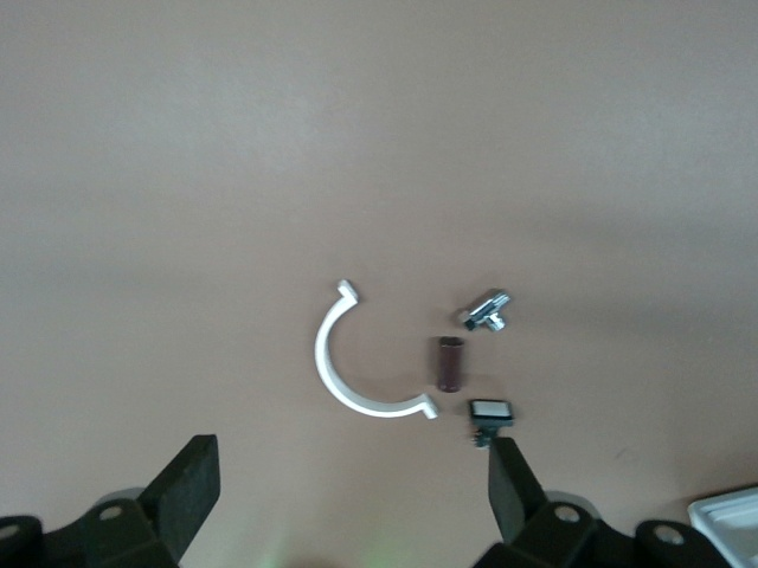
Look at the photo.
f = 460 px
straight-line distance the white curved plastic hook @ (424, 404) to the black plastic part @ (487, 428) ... 83 mm
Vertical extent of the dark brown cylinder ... 26 mm
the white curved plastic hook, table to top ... 21 mm
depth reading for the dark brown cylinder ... 529 mm
